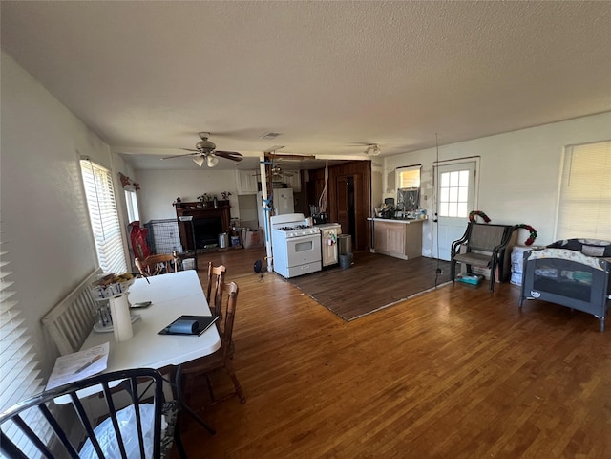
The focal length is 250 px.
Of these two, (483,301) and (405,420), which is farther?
(483,301)

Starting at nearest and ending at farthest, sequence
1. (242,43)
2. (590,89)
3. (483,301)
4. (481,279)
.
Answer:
(242,43)
(590,89)
(483,301)
(481,279)

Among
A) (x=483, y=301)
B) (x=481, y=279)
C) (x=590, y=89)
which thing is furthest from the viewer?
(x=481, y=279)

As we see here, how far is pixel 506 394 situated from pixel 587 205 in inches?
119

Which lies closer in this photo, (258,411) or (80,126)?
(258,411)

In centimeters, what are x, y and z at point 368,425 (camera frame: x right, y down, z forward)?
(42, 128, 161)

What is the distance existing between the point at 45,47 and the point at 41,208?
870 mm

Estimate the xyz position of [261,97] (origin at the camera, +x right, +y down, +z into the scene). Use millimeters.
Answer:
(-373, -1111, 2070)

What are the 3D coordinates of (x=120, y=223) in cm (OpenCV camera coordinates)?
(-258, -9, 344)

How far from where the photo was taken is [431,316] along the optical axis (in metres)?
2.90

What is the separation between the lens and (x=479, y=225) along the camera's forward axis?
409 centimetres

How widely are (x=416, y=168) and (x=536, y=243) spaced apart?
243 centimetres

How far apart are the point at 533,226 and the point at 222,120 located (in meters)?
4.59

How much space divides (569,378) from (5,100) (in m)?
4.08

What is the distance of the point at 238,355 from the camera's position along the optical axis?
2379 mm

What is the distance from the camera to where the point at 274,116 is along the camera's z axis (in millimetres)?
2582

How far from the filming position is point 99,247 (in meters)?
2.47

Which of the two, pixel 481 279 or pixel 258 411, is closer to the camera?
pixel 258 411

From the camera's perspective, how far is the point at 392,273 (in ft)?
14.7

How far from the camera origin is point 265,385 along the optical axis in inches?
77.9

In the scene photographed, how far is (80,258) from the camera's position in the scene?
6.29 feet

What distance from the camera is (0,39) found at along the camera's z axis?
121 cm

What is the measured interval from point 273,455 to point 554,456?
1.58 m
